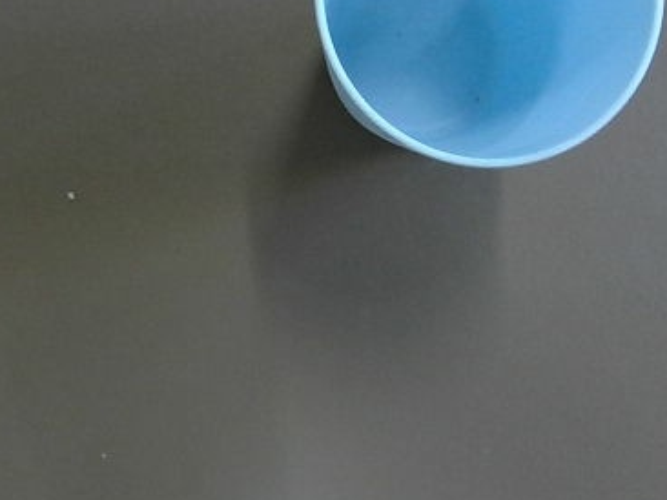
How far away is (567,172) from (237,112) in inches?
4.18

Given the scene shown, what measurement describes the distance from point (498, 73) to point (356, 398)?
110 millimetres

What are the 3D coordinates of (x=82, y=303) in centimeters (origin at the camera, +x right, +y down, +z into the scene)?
(-7.8, 1.7, 26.0)

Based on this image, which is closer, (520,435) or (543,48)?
(543,48)

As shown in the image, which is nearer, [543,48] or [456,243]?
[543,48]

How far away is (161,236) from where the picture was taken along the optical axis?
0.261 m

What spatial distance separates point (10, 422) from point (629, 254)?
201mm

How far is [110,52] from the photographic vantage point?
0.844ft

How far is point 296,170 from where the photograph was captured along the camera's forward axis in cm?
26.4

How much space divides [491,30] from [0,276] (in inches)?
6.73

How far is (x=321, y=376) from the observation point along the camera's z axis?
10.51 inches

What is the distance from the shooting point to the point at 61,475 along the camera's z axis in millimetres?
261

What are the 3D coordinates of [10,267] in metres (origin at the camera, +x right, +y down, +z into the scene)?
(-0.101, 0.005, 0.257)

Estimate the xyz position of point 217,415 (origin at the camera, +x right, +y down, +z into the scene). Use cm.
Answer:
(-3.6, 5.1, 26.5)

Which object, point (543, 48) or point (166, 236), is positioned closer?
point (543, 48)

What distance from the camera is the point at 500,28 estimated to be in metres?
0.260

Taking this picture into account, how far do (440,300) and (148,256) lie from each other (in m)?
0.093

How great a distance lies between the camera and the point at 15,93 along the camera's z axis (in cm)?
25.5

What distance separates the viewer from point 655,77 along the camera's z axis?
0.273 m

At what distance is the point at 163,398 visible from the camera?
0.863 feet

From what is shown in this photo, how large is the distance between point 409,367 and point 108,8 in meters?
0.147
